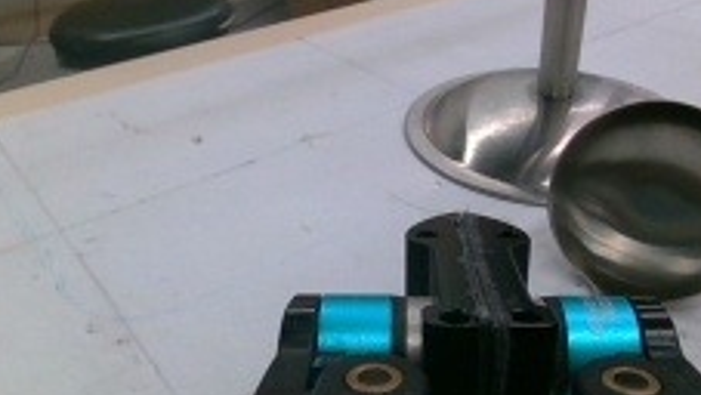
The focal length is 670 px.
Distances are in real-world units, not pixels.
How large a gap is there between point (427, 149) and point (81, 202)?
0.514 ft

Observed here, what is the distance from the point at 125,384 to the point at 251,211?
0.325 feet

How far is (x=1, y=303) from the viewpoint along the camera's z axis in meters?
0.244

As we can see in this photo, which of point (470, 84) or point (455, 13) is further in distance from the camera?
point (455, 13)

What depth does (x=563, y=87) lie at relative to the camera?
32.7 cm

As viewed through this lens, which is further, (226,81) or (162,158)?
(226,81)

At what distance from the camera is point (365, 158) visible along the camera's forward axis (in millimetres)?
322

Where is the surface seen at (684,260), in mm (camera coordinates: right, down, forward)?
(110, 21, 212)

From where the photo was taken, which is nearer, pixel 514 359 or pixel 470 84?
pixel 514 359

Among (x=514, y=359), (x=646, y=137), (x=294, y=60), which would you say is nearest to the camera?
(x=514, y=359)

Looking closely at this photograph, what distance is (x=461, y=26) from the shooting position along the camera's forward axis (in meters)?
0.479

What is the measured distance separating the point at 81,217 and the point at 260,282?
0.304ft

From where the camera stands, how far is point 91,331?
23.0 centimetres

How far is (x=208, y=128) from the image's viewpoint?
0.358m

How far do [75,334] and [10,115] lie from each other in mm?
198

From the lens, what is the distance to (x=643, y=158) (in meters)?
0.221

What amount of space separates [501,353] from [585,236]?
0.169 m

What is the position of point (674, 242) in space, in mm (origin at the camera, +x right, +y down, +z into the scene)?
(107, 15, 214)

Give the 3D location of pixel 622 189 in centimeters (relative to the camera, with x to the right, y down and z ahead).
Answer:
(9.3, -0.3, 22.4)

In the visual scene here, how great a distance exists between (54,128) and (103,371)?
192 mm

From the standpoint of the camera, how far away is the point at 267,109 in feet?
1.222

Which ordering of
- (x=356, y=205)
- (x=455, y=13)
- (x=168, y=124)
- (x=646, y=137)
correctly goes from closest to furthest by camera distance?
(x=646, y=137) < (x=356, y=205) < (x=168, y=124) < (x=455, y=13)

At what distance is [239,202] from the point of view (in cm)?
29.5
